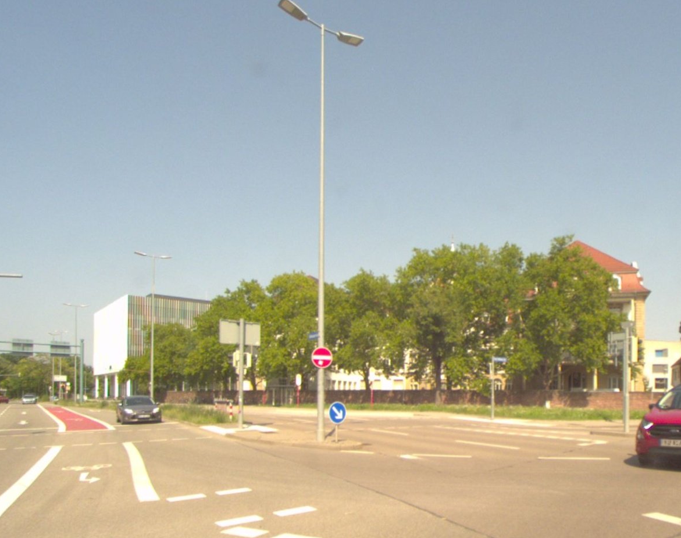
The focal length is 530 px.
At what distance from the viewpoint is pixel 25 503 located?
880 centimetres

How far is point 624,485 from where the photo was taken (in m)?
7.90

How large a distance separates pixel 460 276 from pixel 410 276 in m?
5.58

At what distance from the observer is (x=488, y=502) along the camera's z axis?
7136mm

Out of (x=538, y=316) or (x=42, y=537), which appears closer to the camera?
(x=42, y=537)

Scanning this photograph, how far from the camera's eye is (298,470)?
1090cm

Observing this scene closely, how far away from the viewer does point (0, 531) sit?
7014 mm

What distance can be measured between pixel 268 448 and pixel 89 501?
7.03 m

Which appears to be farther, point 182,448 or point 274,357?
point 274,357

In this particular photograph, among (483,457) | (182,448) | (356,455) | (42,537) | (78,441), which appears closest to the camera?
(42,537)

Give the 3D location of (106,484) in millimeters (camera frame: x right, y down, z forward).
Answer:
(-4318, 4055, 10284)

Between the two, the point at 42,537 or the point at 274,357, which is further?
the point at 274,357

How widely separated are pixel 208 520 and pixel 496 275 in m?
59.4

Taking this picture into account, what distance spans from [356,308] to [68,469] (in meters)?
53.7

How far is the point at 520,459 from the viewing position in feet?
37.3

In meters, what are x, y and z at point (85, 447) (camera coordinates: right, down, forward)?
(-7.97, 5.73, 17.83)

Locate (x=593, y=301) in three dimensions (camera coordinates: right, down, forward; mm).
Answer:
(26144, 2773, 51515)

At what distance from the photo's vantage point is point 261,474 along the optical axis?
34.8 ft

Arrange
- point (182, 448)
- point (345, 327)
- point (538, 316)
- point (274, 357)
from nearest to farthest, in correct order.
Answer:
point (182, 448) → point (538, 316) → point (274, 357) → point (345, 327)

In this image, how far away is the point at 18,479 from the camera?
11400 millimetres

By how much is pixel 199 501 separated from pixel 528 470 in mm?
6218

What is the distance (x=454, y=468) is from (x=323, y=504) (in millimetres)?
4166

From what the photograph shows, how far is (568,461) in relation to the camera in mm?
10702
